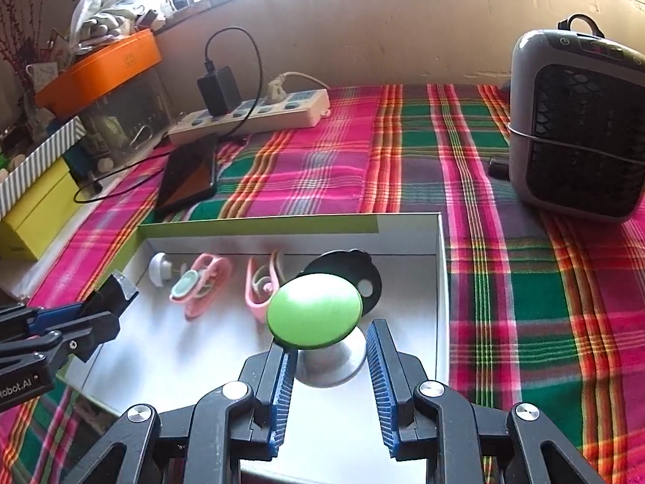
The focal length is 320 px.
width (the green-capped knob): 0.032 metres
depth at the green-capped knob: 0.105 metres
